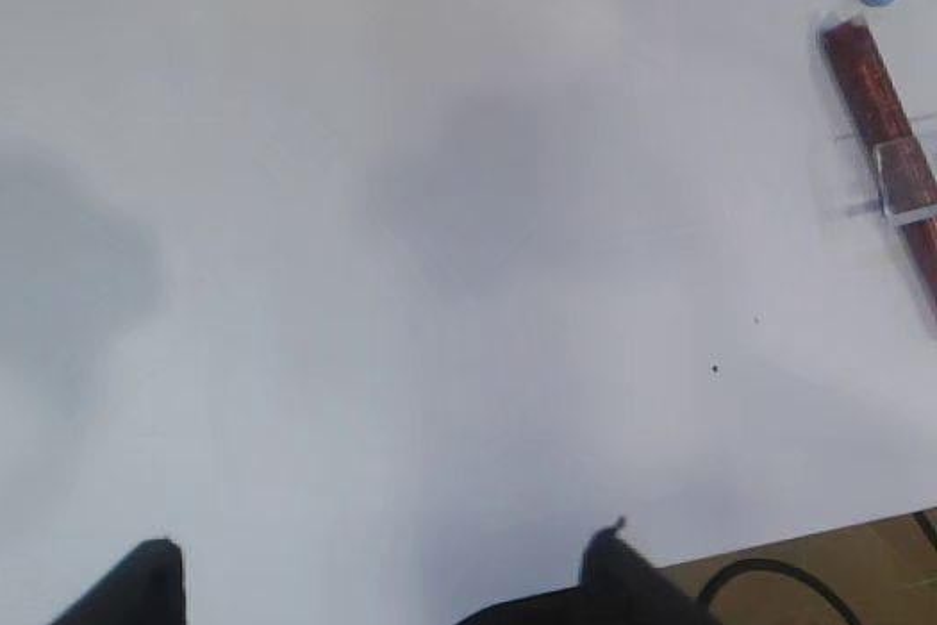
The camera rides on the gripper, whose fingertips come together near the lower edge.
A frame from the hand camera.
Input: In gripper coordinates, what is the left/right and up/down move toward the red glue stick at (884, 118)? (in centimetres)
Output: right 18.4 centimetres and up 4.2 centimetres
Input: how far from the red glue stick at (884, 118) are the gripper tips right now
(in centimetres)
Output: 29.9 centimetres
